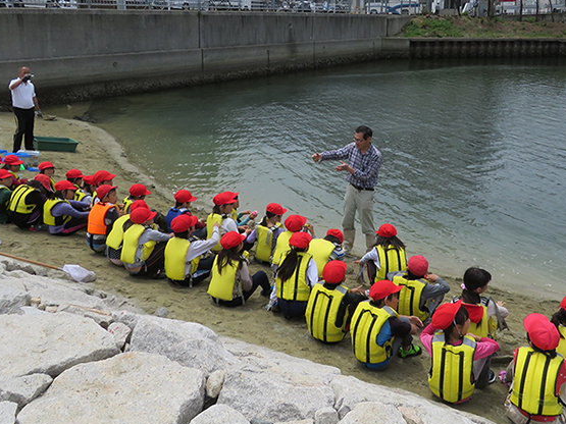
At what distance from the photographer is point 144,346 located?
4875mm

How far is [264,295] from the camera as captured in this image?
7.69 meters

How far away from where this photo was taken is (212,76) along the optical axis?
32.2 m

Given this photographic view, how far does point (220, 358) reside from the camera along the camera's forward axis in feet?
15.4

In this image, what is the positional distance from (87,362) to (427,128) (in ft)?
59.8

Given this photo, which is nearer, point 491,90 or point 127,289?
point 127,289

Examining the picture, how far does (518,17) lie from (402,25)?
15445 mm

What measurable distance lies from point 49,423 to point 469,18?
59.9 metres

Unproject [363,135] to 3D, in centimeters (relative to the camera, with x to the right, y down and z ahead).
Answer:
(124, -117, 890)

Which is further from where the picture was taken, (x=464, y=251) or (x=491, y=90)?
(x=491, y=90)

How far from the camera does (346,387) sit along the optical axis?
4.36 meters

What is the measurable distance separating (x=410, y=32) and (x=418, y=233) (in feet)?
150

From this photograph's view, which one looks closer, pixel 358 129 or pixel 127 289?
pixel 127 289

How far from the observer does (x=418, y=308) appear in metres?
6.88

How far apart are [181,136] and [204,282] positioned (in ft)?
38.7

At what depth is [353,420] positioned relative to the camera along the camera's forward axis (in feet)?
12.9

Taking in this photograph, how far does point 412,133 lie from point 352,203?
11.6 metres

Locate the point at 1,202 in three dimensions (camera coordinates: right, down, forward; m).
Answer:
(-4.36, -0.15, 9.46)

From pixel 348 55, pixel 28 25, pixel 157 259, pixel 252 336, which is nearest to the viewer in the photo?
pixel 252 336

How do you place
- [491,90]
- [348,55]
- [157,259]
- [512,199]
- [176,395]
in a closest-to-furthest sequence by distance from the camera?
[176,395]
[157,259]
[512,199]
[491,90]
[348,55]

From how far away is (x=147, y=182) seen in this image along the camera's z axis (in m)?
13.9

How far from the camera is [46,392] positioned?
4.19 m

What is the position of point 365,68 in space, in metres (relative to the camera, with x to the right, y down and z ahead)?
(6.16, -10.62, 43.32)
